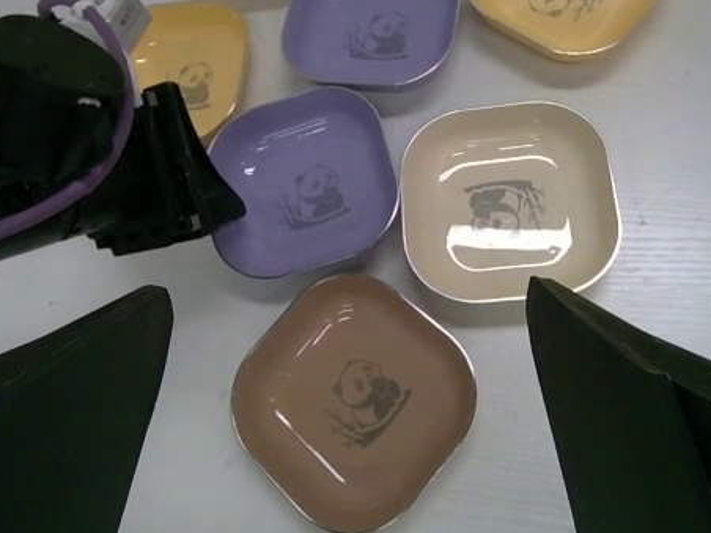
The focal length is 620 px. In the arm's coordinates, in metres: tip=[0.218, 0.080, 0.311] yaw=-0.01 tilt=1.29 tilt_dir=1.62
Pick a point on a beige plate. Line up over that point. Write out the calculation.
Beige plate: pixel (508, 187)
Going straight down, the gripper lands at: (455, 415)
Offset right in the image ≈ 0.048 m
Offset up in the image ≈ 0.159 m
Image right, in the arm's axes = (cos(yaw), sin(yaw)) = (cos(-0.01), sin(-0.01)) = (1.000, -0.010)
Image up, in the arm's axes = (-sin(yaw), cos(yaw)) = (0.010, 1.000)
Move = offset right · image right + offset up · image up = 0.048 · (1.000, -0.010) + 0.159 · (0.010, 1.000) = (0.050, 0.159) m
Goal = tip + move = (0.218, 0.080) + (0.050, 0.159) = (0.268, 0.239) m
Distance to move = √(0.050² + 0.159²) = 0.167 m
Lined up before the move (within 0.02 m)? 0.167 ≥ 0.02, so no
